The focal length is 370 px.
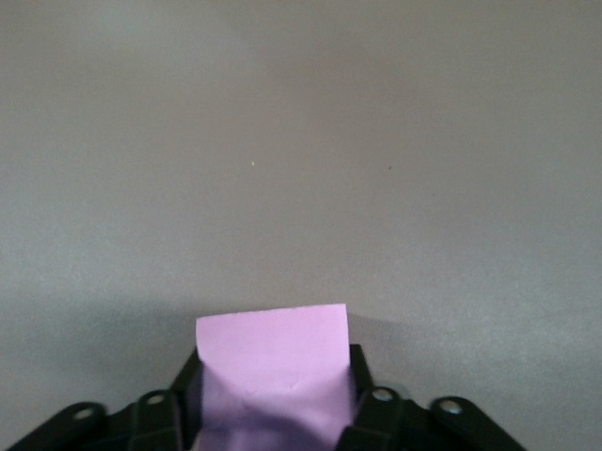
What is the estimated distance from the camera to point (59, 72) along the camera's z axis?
25.1cm

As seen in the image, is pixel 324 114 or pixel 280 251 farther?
pixel 324 114

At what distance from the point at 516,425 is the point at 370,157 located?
0.522 ft

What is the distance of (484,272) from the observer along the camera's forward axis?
0.197 m

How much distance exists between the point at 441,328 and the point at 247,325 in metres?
0.108

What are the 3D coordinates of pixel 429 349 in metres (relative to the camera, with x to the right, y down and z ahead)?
(0.066, 0.064, 0.188)

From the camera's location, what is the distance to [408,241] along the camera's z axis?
20.4cm

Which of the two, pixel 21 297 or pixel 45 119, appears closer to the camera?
pixel 21 297

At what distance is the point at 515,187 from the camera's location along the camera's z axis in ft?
0.684

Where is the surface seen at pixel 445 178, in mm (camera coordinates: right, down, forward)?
(83, -28, 212)

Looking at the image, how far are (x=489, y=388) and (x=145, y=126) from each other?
0.823ft

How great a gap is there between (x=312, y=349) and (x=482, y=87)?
0.194 meters

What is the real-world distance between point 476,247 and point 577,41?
0.155 m

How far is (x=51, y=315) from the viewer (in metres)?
0.206

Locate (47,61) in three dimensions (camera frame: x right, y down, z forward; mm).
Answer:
(-181, -117, 255)

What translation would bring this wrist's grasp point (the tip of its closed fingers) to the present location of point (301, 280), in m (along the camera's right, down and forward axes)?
(0.010, -0.030, 0.038)

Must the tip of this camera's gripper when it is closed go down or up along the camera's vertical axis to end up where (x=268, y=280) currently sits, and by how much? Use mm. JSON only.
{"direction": "up", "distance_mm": 30}

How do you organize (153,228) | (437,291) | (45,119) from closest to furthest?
(437,291)
(153,228)
(45,119)

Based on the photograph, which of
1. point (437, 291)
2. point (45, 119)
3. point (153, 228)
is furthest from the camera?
point (45, 119)

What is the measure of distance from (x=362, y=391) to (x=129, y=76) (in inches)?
9.65

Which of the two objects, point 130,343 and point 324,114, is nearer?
point 130,343

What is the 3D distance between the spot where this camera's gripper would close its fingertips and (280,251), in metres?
0.063

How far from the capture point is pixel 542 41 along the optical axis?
23.3cm

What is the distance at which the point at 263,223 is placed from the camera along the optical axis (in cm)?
21.2

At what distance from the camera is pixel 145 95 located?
24.2cm

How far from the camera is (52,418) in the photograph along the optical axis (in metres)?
0.102

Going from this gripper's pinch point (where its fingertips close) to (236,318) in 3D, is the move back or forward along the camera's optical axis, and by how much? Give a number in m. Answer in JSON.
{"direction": "back", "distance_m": 0.022}
